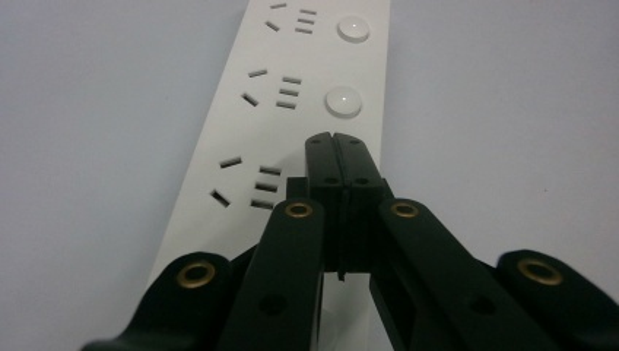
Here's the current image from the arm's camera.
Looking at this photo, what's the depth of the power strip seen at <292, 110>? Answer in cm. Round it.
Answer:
The depth is 13 cm.
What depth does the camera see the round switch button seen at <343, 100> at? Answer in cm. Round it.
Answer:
13 cm, roughly.
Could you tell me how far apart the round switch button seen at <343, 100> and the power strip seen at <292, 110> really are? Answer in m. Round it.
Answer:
Approximately 0.02 m.
